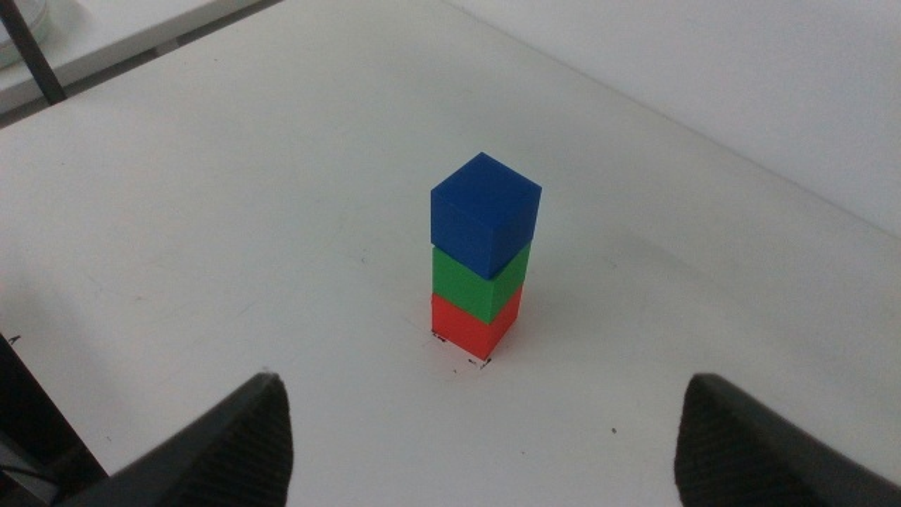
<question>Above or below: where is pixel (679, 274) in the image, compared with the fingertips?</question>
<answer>Pixel (679, 274) appears above the fingertips in the image.</answer>
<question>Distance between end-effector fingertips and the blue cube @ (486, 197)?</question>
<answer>Close to 27.7 cm.</answer>
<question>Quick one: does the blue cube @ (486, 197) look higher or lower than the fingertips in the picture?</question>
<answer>The blue cube @ (486, 197) is higher in the picture.</answer>
